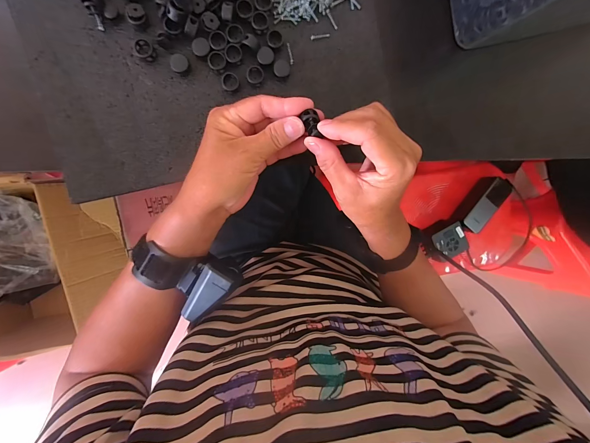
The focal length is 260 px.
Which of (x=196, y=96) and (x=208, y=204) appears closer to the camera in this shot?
(x=208, y=204)

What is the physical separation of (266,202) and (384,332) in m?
0.254

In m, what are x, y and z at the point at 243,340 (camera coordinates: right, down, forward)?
(-0.051, 0.116, 0.254)

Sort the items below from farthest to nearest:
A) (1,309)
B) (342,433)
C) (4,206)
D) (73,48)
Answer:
(1,309)
(4,206)
(73,48)
(342,433)

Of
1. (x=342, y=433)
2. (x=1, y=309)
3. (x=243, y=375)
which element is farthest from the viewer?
(x=1, y=309)

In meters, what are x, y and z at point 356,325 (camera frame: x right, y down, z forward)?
(0.064, 0.108, 0.272)

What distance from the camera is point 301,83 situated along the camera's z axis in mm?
271

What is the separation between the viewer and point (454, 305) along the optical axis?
1.096ft

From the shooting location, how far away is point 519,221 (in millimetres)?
653

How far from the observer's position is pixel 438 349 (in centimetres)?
26.2

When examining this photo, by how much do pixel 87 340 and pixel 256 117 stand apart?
0.258m

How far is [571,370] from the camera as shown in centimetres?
148.9

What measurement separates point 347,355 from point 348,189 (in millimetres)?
146

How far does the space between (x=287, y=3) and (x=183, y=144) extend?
174 mm

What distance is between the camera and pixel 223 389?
205 millimetres

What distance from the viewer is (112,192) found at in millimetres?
257

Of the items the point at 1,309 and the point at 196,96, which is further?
the point at 1,309

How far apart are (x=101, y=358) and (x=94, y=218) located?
1.015 ft

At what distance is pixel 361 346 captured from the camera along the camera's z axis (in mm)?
244

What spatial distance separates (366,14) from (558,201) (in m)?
0.745

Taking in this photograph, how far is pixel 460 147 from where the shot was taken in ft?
1.024

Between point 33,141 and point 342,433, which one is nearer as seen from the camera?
point 342,433

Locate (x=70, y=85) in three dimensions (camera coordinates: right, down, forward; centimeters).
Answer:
(-20.8, -12.6, 24.2)
